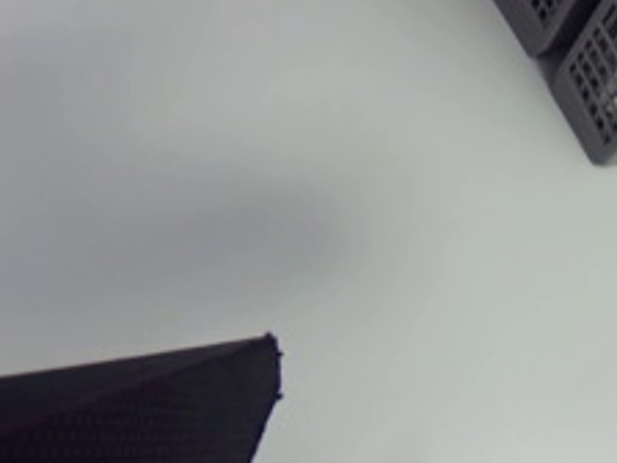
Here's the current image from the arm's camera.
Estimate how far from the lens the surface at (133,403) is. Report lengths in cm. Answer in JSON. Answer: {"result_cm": 6.9}
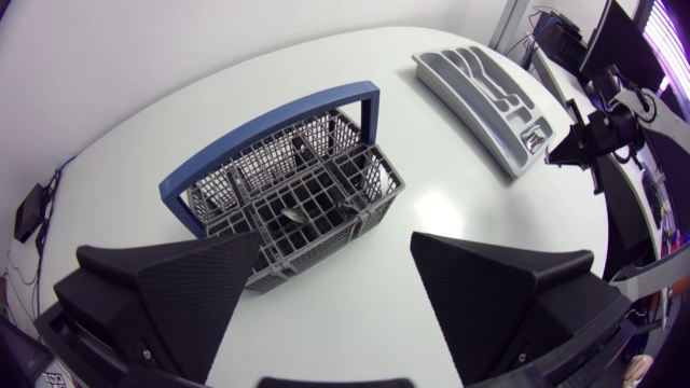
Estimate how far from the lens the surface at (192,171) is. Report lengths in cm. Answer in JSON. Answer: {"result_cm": 15.6}
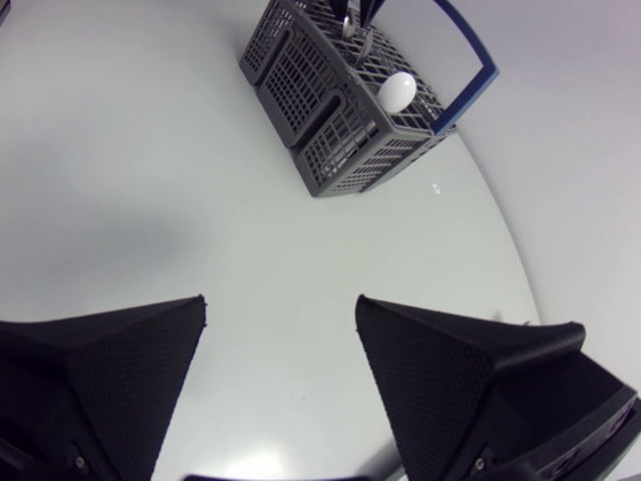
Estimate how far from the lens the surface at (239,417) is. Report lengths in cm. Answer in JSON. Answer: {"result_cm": 18.8}
